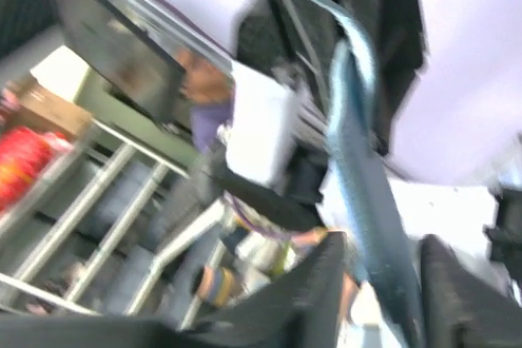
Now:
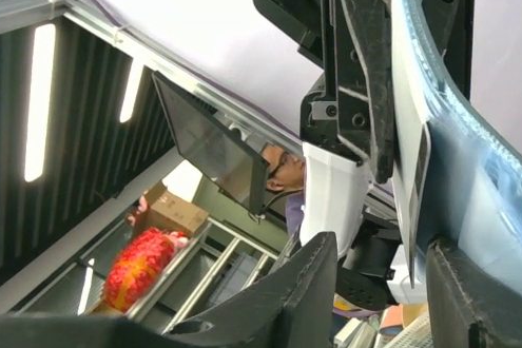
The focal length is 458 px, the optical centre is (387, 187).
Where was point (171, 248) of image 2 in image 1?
[47, 151]
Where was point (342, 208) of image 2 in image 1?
[275, 135]
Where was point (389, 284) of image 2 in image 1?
[319, 209]
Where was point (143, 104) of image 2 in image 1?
out of view
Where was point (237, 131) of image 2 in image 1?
[146, 30]
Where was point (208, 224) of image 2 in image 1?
[91, 126]
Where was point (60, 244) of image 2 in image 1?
out of view
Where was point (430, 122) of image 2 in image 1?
moved
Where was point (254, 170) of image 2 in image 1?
[167, 77]
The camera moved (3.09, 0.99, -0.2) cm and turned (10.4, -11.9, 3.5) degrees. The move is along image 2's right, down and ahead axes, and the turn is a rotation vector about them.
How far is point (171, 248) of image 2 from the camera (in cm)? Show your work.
Same point in image 1: (47, 151)
Lens distortion: small
Corrected for the turn = (47, 151) rotated by (-10.4, 11.9, -3.5) degrees = (176, 250)
Shift in x = 176 - 171 = 5 px, too small to triangulate
Depth ~ 387.8 cm
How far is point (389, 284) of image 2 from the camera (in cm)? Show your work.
Same point in image 1: (319, 209)
Lens distortion: small
Corrected for the turn = (319, 209) rotated by (-10.4, 11.9, -3.5) degrees = (418, 295)
Shift in x = 418 - 389 = 29 px
Pixels from centre = 418 - 387 = 31 px
Depth = (focal length * move right - pixels from centre * move ahead) / shift = (458 * 3.09 - 31 * (-0.2)) / 29 = (1415.22 - (-6.2)) / 29 = 1421.42 / 29 = 49.0 cm
